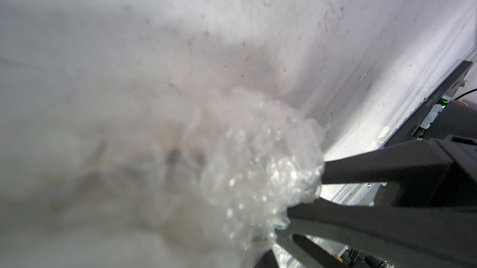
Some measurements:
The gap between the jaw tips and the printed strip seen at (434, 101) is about 34.7 cm.
